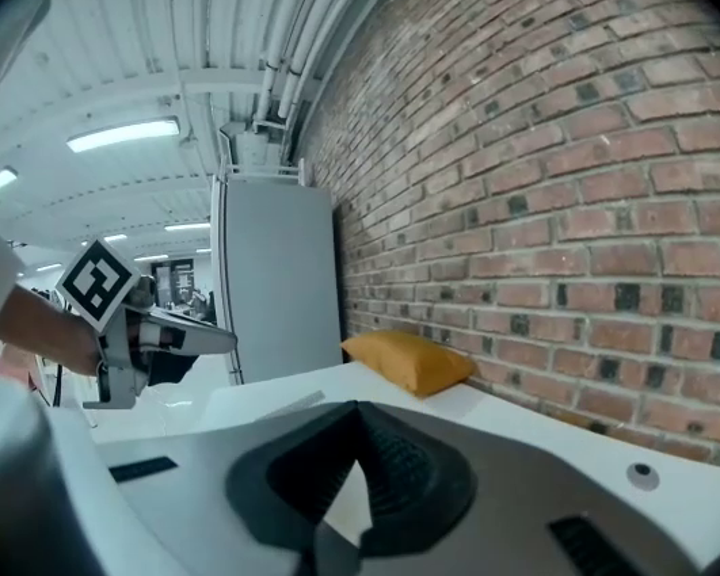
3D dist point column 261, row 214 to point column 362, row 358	73.2 centimeters
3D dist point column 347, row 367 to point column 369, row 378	10.8 centimeters
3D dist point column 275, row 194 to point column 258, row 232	19.8 centimeters
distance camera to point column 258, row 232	81.8 centimeters
